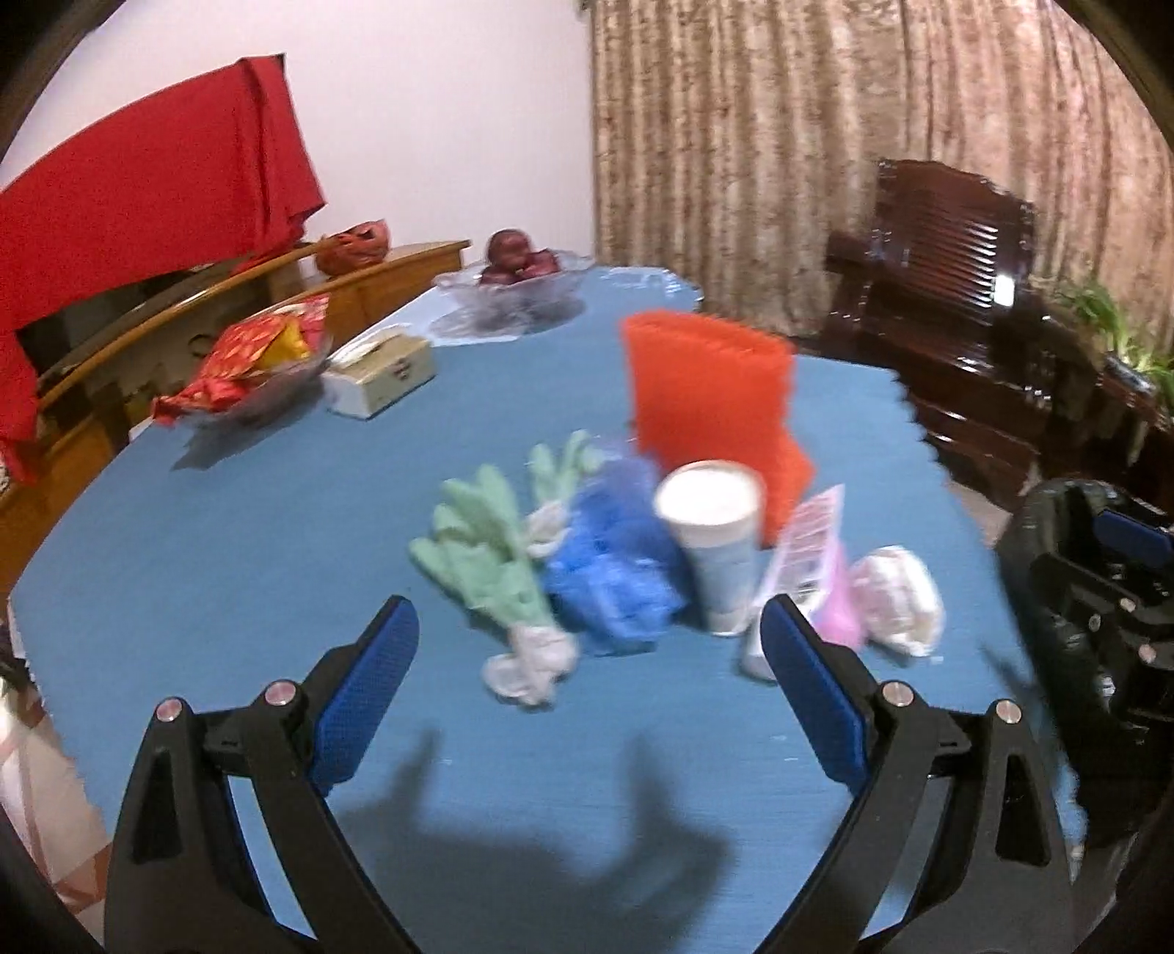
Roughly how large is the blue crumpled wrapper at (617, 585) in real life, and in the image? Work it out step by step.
Real size ≈ 9.9 cm
Endpoints: (583, 484), (640, 652)
Size in the image = √((640 − 583)² + (652 − 484)²) = 177 px
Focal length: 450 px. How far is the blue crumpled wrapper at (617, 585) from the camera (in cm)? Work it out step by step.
Distance = focal length × real size / size in the image = 450 × 9.9 / 177 = 25.2 cm
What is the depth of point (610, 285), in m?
0.87
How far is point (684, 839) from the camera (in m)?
0.14
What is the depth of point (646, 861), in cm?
13.7
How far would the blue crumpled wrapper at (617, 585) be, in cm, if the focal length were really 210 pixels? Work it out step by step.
Distance = focal length × real size / size in the image = 210 × 9.9 / 177 = 11.7 cm
